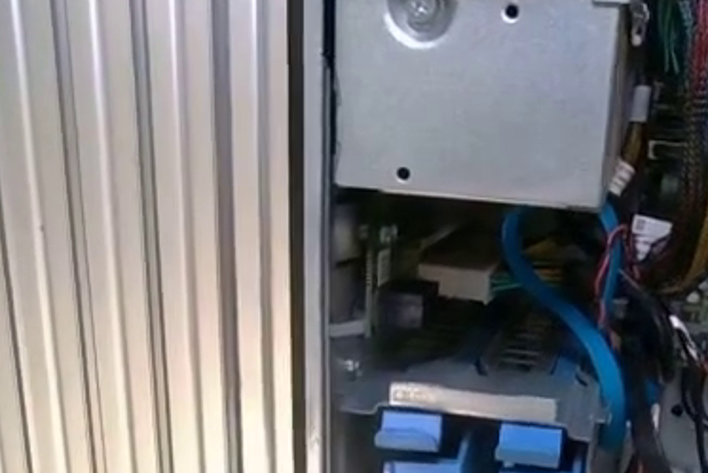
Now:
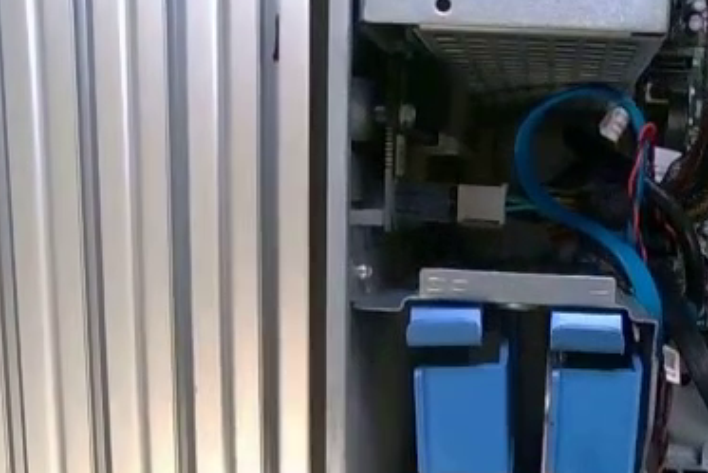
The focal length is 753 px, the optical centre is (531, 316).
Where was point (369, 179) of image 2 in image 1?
[354, 289]
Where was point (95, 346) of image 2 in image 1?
[156, 342]
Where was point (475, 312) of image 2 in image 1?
[436, 419]
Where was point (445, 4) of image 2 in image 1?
[404, 174]
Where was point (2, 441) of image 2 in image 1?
[81, 416]
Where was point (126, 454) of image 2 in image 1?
[183, 435]
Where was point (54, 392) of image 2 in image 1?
[122, 378]
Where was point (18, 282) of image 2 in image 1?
[90, 282]
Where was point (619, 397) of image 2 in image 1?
out of view
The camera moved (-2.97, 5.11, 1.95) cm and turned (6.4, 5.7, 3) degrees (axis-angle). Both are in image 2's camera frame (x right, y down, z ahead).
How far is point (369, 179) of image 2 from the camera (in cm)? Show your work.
Match in image 1: (354, 289)
Lens distortion: small
Without the rotation = (354, 289) rotated by (-6.4, -5.7, -3) degrees = (273, 385)
Disparity in y = 385 − 179 = 206 px
Pixels from centre = 385 − 316 = 69 px
Depth = (focal length × move down − pixels from centre × move ahead) / disparity = (753 × 5.11 − 69 × 1.95) / 206 = (3847.83 − 134.55) / 206 = 3713.28 / 206 = 18.0 cm
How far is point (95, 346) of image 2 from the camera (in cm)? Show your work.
Match in image 1: (156, 342)
Lens distortion: small
Without the rotation = (156, 342) rotated by (-6.4, -5.7, -3) degrees = (56, 454)
Disparity in y = 454 − 346 = 108 px
Pixels from centre = 454 − 316 = 138 px
Depth = (focal length × move down − pixels from centre × move ahead) / disparity = (753 × 5.11 − 138 × 1.95) / 108 = (3847.83 − 269.1) / 108 = 3578.73 / 108 = 33.1 cm
